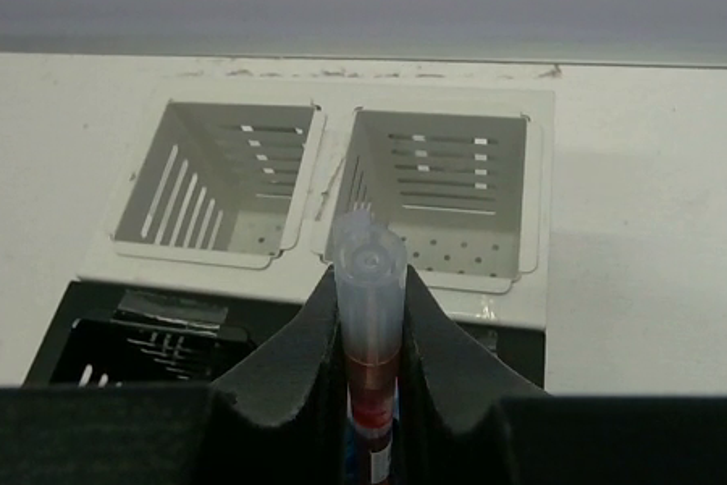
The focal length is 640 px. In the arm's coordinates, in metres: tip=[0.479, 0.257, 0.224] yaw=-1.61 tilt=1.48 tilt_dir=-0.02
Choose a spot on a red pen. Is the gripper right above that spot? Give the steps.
Red pen: pixel (370, 282)
Where the gripper would land: (437, 459)
Gap right in the picture ≈ 0.006 m (measured parallel to the ground, though from here the point appears left of the landing spot)
Gap up in the picture ≈ -0.021 m (measured parallel to the ground, though from here the point appears above the landing spot)
Picture right, in the arm's axes = (cos(yaw), sin(yaw)) = (cos(-1.61), sin(-1.61)) = (-0.039, -0.999)
Picture up, in the arm's axes = (-sin(yaw), cos(yaw)) = (0.999, -0.039)
Move = gap right × picture right + gap up × picture up = 0.006 × (-0.039, -0.999) + (-0.021) × (0.999, -0.039) = (-0.021, -0.005) m
New position = tip + move = (0.479, 0.257) + (-0.021, -0.005) = (0.458, 0.252) m
Length of the move = √((-0.021)² + (-0.005)²) = 0.022 m
Lined up (within 0.02 m)? 0.022 ≥ 0.02, so no
